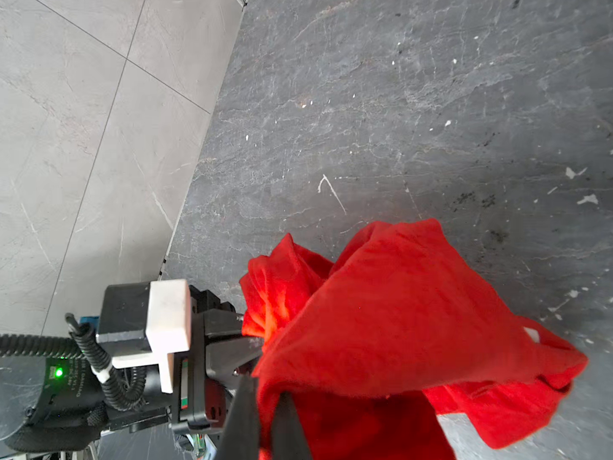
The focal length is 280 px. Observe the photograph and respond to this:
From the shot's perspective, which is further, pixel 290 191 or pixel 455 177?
pixel 290 191

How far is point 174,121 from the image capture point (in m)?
0.63

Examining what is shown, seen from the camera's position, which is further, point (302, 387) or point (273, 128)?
point (273, 128)

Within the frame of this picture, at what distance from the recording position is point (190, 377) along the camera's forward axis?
197 millimetres

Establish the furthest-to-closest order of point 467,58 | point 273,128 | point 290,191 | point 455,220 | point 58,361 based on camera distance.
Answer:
point 273,128 → point 290,191 → point 467,58 → point 455,220 → point 58,361

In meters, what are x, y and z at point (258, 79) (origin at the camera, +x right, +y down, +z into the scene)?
(-0.096, -0.274, 0.540)

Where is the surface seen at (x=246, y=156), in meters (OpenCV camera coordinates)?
(-0.117, -0.129, 0.520)

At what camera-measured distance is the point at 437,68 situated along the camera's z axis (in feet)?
1.17

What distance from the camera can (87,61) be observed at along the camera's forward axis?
47.5 cm

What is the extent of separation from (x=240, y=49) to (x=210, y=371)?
61.7 cm

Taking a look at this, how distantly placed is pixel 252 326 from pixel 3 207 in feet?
1.81

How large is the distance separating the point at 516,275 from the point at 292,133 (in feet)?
1.09

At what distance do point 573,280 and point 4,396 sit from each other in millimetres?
424

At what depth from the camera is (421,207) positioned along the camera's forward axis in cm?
33.5

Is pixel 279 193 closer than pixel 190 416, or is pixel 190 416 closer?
pixel 190 416

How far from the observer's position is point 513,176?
29.7 centimetres

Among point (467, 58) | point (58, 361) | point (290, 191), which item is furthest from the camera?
point (290, 191)

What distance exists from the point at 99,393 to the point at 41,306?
1.638ft

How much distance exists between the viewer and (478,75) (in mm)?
330

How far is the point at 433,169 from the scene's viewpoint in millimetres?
337

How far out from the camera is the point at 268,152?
489mm

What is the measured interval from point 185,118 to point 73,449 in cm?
62.5

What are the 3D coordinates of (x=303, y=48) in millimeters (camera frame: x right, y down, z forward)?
(-9, -290, 485)
